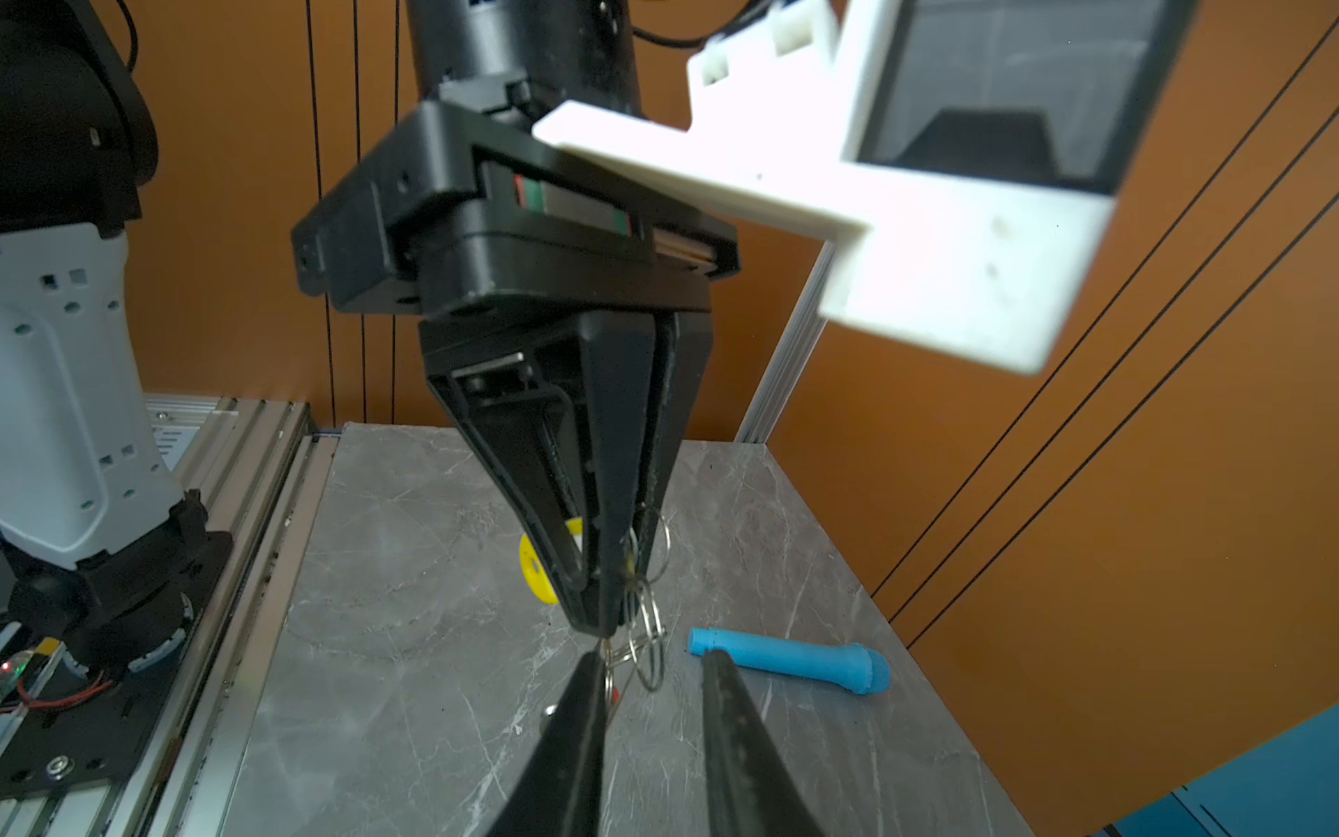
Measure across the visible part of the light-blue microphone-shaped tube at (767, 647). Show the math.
True span ~ 23.2 cm
Opposite edges: (692, 629), (891, 677)
Span in pixels = sqrt((891 - 692)**2 + (677 - 629)**2) = 205 px
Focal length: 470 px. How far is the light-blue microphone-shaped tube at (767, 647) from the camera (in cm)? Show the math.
Distance = focal length * true span / span in pixels = 470 * 23.2 / 205 = 53.2 cm
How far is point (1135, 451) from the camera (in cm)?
43.6
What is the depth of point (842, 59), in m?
0.065
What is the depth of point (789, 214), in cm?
7.5
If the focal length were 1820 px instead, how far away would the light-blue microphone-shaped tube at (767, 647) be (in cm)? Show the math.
Distance = focal length * true span / span in pixels = 1820 * 23.2 / 205 = 206.0 cm
